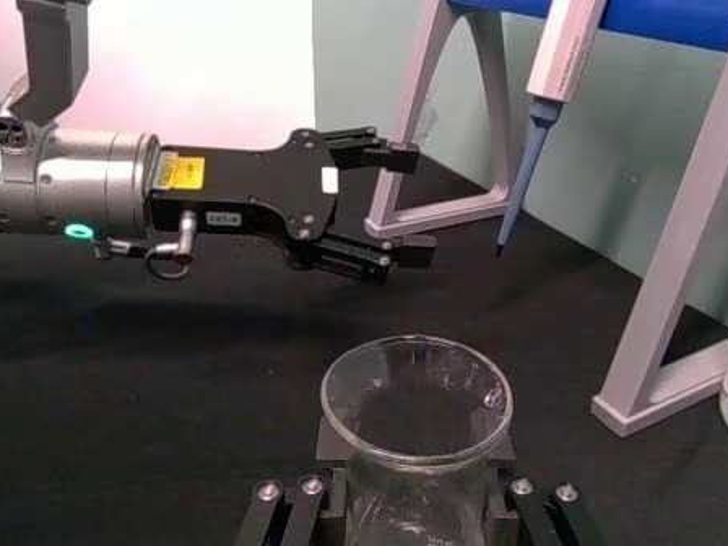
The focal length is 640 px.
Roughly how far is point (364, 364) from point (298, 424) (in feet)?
0.701

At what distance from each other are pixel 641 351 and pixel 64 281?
41.8 centimetres

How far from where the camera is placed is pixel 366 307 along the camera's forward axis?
0.473 meters

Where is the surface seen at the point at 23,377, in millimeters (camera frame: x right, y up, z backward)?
(-209, -64, -402)

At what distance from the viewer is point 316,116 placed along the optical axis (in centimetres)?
109.6

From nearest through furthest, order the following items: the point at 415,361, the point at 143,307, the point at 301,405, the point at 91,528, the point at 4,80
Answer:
the point at 415,361, the point at 91,528, the point at 301,405, the point at 143,307, the point at 4,80

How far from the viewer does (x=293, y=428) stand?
0.362 meters

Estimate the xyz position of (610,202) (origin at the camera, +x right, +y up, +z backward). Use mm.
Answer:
(211, 61, -539)

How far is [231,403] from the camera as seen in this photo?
14.96 inches

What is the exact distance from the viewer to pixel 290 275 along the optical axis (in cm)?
51.7

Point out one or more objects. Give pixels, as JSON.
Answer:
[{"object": "flask", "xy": [418, 416]}]

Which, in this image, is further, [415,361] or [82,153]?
[82,153]

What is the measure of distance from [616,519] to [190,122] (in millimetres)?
905

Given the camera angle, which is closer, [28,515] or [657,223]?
[28,515]

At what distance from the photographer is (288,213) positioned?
0.328m

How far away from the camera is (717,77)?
42.5 centimetres

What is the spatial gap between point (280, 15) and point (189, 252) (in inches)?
31.31

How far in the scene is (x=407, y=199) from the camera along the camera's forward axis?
669 millimetres
